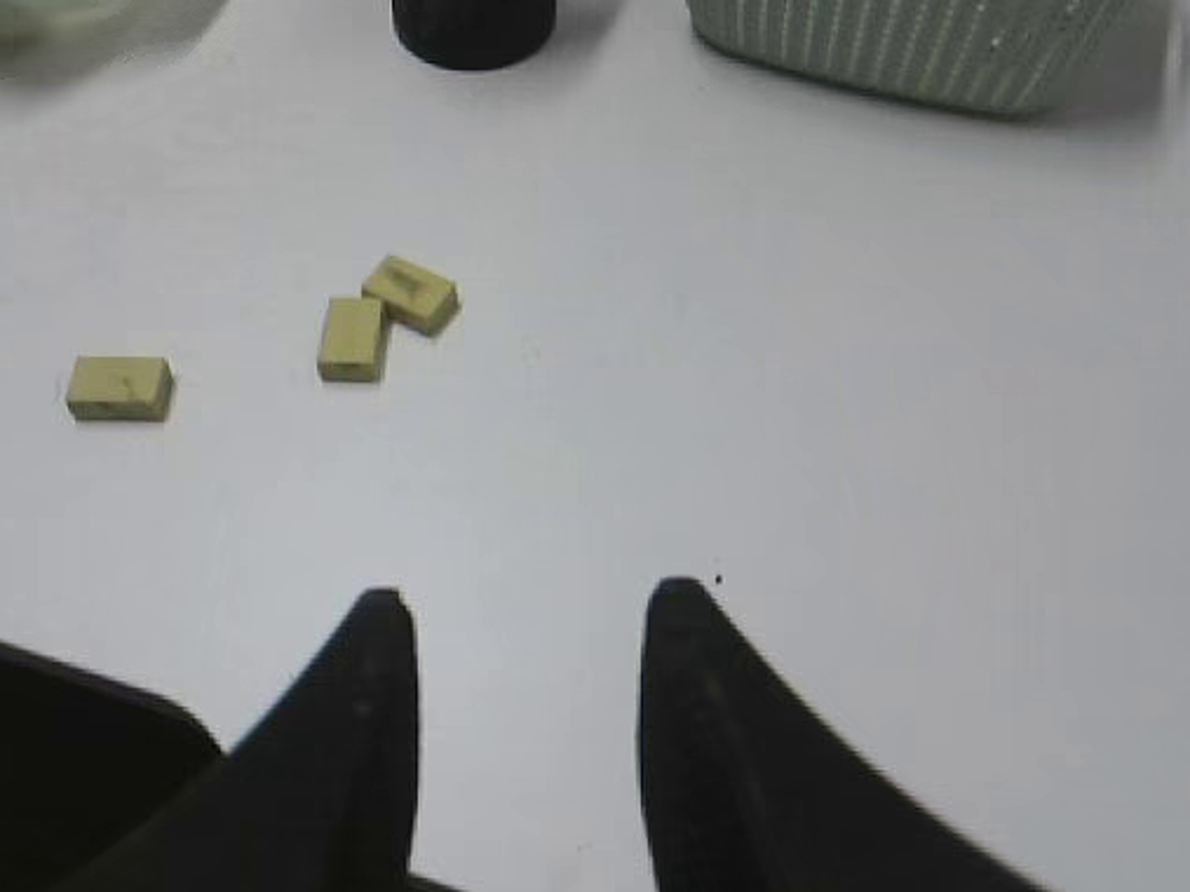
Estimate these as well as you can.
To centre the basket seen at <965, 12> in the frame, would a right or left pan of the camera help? right
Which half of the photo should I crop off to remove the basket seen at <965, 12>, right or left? right
